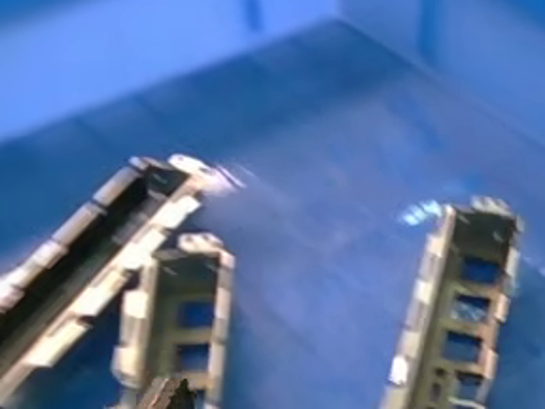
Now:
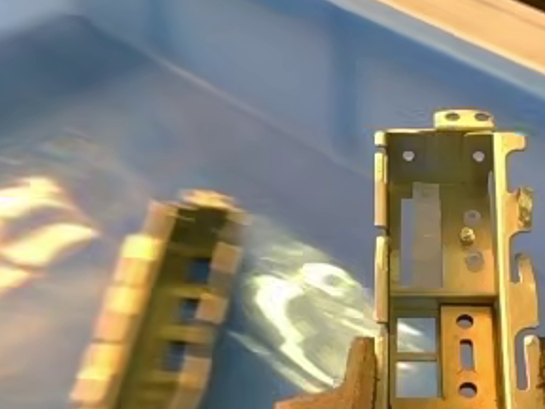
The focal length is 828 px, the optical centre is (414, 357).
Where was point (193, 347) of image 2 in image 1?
[482, 341]
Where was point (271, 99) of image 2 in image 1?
[533, 113]
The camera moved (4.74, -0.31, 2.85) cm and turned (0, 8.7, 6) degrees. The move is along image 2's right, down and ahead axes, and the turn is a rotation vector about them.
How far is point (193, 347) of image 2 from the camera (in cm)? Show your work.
In image 1: (482, 341)
Lens distortion: small
Corrected for the turn = (482, 341) rotated by (0, -8.7, -6) degrees = (354, 341)
Shift in x = 354 − 193 = 161 px
Pixels from centre = 354 − 414 = -60 px
Depth = (focal length × move right − pixels from centre × move ahead) ÷ shift = (828 × 4.74 − (-60) × 2.85) ÷ 161 = (3924.72 − (-171)) ÷ 161 = 4095.72 ÷ 161 = 25.4 cm
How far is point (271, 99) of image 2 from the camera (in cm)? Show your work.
In image 1: (533, 113)
Lens distortion: small
Corrected for the turn = (533, 113) rotated by (0, -8.7, -6) degrees = (381, 110)
Shift in x = 381 − 271 = 110 px
Pixels from centre = 381 − 414 = -33 px
Depth = (focal length × move right − pixels from centre × move ahead) ÷ shift = (828 × 4.74 − (-33) × 2.85) ÷ 110 = (3924.72 − (-94.05)) ÷ 110 = 4018.77 ÷ 110 = 36.5 cm
